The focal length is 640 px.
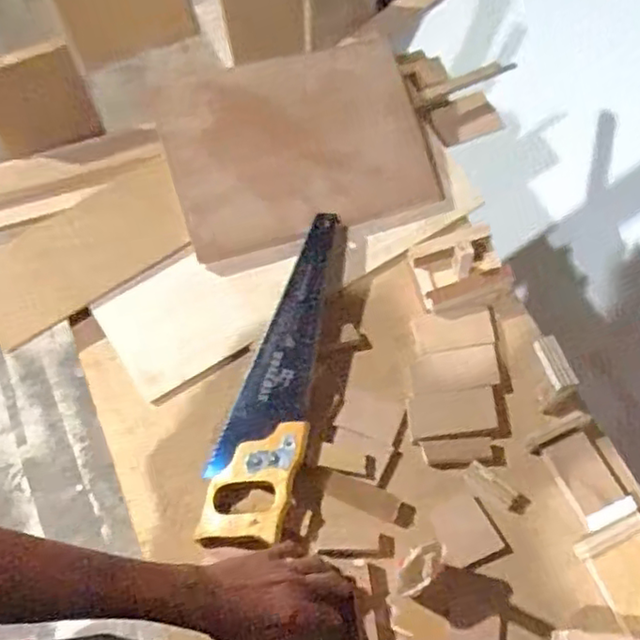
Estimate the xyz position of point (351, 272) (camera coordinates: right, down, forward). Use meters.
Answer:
(0.038, -0.055, 0.795)

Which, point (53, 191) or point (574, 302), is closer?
point (53, 191)

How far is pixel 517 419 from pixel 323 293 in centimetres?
26.7

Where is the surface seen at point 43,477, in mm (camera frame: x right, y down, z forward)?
(-638, 367, 1460)

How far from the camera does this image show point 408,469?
68.3 centimetres

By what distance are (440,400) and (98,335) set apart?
409mm

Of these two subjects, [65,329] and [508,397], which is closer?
[508,397]

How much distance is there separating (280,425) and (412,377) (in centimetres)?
16.3

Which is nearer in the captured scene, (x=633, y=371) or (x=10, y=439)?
(x=633, y=371)

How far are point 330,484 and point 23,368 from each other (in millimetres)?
1125

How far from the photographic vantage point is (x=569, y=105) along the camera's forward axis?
1.192m

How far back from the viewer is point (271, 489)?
666 millimetres

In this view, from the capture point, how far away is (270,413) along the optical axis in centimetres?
69.9

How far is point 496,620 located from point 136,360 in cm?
48.9

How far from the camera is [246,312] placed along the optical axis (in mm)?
764

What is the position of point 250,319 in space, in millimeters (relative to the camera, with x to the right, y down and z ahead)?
(-82, 1, 761)

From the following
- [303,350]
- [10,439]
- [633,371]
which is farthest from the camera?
[10,439]

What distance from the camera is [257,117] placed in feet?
2.560

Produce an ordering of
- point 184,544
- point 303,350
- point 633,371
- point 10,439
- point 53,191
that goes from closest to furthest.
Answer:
1. point 184,544
2. point 303,350
3. point 53,191
4. point 633,371
5. point 10,439

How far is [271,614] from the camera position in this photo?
540mm

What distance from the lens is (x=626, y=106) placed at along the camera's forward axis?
114.3 cm

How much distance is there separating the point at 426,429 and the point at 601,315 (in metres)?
0.666

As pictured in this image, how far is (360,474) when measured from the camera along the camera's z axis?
677 millimetres
